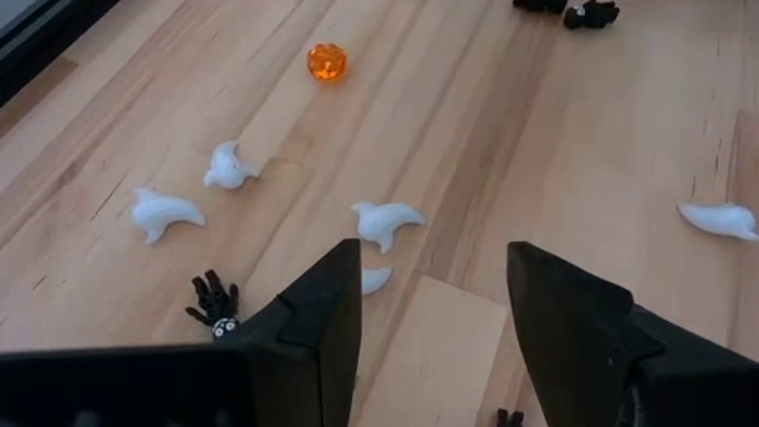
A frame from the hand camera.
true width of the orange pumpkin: 2.3 centimeters
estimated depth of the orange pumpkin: 27.5 centimeters
